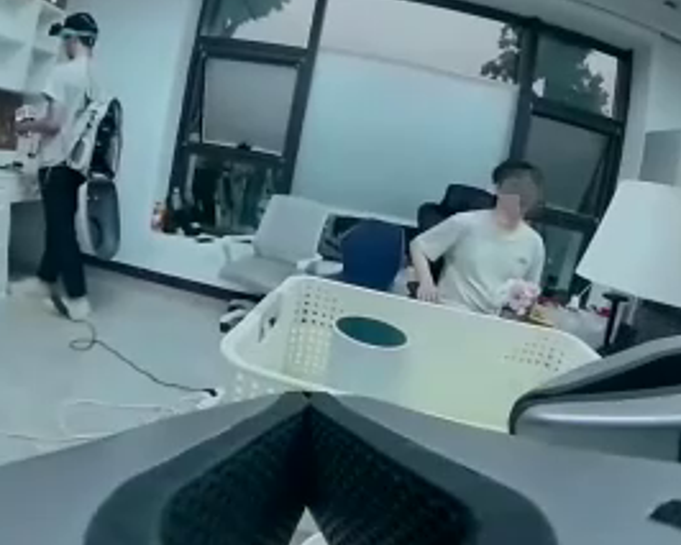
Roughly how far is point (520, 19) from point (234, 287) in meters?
3.036

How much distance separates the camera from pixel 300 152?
2.785 meters

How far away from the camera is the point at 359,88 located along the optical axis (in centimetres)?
267.2

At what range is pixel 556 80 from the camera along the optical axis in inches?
104.11

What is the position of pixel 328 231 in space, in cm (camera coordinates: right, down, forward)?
(-8.4, -30.5, 290.8)

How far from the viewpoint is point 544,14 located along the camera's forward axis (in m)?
2.404

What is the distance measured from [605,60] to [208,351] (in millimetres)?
3641

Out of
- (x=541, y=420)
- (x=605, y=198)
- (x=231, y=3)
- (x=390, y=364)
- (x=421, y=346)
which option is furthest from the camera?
(x=605, y=198)

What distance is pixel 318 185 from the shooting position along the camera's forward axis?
112.05 inches

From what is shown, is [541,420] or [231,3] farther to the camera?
[231,3]

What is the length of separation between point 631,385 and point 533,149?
10.274ft

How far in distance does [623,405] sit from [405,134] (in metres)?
2.860

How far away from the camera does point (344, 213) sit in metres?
2.845

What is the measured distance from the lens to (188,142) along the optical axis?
2.761 metres

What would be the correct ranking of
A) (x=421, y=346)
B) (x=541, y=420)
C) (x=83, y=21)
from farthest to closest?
(x=83, y=21) → (x=421, y=346) → (x=541, y=420)

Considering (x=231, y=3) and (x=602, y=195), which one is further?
(x=602, y=195)

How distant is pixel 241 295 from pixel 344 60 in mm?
1913

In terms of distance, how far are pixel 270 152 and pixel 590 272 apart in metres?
2.582

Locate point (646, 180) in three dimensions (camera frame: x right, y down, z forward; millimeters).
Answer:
(2265, -593, 2446)

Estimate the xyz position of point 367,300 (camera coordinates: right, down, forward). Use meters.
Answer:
(0.033, 0.035, 0.482)

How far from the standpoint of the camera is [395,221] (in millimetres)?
2896

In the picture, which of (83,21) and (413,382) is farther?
(83,21)

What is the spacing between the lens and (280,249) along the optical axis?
246.5 centimetres
